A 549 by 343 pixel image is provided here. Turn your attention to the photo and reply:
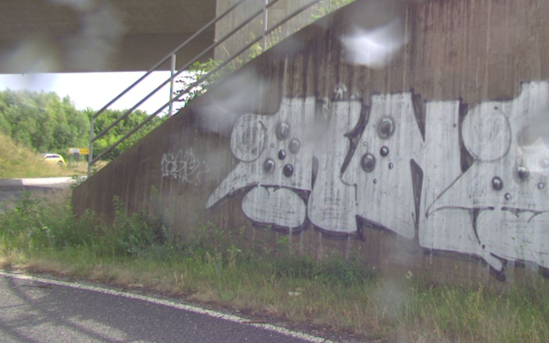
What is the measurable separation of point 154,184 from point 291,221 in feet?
9.15

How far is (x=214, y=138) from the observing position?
8.58 meters

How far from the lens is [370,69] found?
269 inches

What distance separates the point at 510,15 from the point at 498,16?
0.53 feet

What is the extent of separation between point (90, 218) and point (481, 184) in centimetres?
660

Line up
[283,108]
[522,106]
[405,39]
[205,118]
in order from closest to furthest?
[522,106], [405,39], [283,108], [205,118]

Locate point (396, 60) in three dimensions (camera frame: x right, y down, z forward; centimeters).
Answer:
(154, -136, 654)

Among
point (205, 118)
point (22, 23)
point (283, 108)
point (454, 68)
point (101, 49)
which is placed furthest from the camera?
point (101, 49)

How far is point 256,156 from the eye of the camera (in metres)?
8.05

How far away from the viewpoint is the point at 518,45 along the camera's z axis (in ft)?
17.9

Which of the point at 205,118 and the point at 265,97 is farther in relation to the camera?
the point at 205,118

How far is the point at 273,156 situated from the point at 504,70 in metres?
3.54

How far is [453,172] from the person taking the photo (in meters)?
5.97

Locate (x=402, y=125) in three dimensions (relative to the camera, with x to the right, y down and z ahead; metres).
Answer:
(1.60, -0.56, 6.47)

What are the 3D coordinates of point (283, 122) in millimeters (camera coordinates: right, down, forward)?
(143, -691, 7759)

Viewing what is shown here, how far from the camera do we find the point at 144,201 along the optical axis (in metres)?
9.41

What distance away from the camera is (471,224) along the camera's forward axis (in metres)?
5.76

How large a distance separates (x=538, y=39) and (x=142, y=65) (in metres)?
20.6

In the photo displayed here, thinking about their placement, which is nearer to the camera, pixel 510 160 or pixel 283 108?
pixel 510 160

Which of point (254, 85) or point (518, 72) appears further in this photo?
point (254, 85)

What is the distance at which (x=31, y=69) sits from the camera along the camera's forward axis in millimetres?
26492

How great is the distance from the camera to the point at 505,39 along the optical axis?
18.3ft

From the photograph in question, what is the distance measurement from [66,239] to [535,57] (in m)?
7.43
